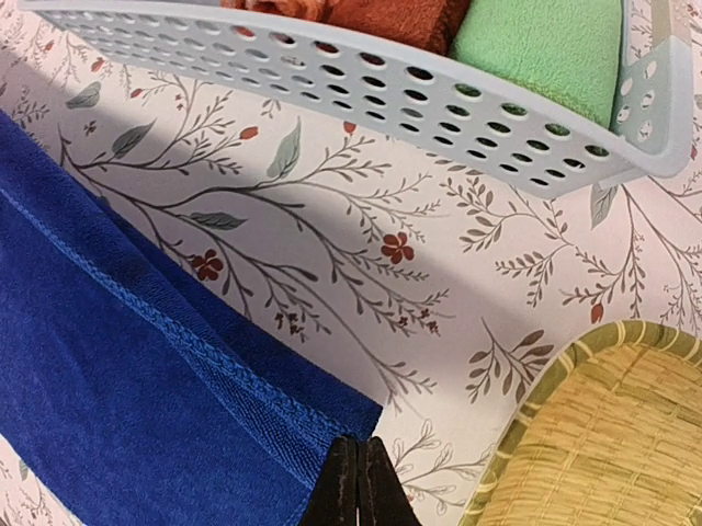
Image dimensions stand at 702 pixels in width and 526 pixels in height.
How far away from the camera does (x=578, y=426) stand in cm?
14.5

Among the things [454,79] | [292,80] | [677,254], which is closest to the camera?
[454,79]

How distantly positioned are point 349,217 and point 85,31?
16.8 cm

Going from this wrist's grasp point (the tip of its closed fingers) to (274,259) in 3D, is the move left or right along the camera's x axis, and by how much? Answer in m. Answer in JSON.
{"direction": "left", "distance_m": 0.037}

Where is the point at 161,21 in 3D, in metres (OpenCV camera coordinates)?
(-0.071, -0.088, 0.106)

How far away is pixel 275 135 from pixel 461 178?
0.299 feet

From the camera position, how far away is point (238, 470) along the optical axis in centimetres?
16.1

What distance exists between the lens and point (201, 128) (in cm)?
17.6

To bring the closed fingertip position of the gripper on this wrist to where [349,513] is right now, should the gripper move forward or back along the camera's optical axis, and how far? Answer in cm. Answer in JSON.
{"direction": "back", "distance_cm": 3.2}

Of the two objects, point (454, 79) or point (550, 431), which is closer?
point (454, 79)

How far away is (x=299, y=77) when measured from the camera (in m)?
0.130

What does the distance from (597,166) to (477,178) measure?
2.70 inches

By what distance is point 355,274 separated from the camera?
16.7 cm

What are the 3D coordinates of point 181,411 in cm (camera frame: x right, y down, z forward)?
(-8.7, 7.6, 16.5)

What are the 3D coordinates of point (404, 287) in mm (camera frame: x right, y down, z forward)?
(23, 12, 165)

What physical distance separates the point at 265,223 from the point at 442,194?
0.083 meters

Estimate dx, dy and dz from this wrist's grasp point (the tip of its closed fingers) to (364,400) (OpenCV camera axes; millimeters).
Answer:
(4, 8, 62)

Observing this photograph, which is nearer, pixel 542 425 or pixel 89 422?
pixel 542 425

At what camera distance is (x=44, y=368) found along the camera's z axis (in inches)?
6.77

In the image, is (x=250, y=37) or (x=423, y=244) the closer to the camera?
(x=250, y=37)

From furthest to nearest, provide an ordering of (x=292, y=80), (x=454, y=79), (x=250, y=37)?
(x=292, y=80) > (x=250, y=37) > (x=454, y=79)

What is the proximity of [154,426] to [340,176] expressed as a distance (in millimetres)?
162

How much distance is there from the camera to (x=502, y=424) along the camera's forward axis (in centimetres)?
15.8

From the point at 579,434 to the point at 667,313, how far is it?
8.5 cm

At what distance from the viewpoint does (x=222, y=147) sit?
0.175 meters

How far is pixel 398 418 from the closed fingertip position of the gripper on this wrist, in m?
0.074

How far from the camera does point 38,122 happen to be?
0.610ft
